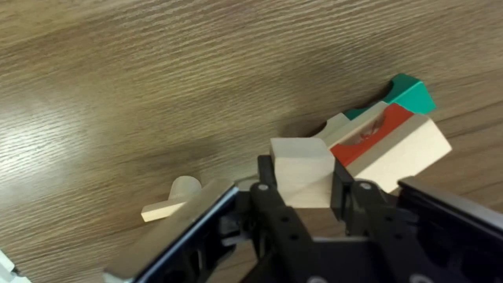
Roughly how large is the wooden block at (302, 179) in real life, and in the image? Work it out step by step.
Physical span ≈ 3.9 cm
Endpoints: (302, 138), (302, 207)
Span in pixels = 207 - 138 = 69 px
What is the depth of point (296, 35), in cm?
23.4
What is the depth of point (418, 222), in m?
0.111
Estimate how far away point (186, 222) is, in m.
0.101
